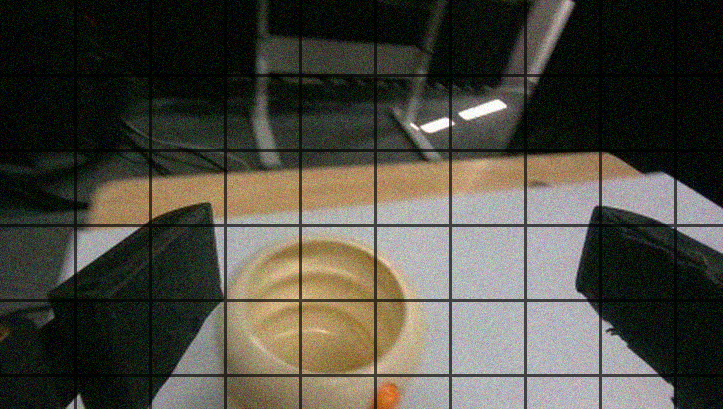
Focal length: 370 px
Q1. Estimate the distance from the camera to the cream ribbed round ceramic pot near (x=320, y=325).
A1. ~263 millimetres

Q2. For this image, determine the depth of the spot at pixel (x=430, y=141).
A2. ~1877 millimetres

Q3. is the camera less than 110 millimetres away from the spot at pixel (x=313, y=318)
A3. Nope

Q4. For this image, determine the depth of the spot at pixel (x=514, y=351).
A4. ~293 millimetres

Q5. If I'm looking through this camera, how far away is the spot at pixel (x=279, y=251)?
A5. ~204 millimetres

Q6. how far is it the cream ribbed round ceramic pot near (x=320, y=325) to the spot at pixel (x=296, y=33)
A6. ~1756 millimetres

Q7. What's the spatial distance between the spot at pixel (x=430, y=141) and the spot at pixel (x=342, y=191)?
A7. ~1506 millimetres

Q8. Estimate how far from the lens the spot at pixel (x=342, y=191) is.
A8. ~448 millimetres

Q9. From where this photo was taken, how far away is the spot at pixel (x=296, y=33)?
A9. ~1751 millimetres

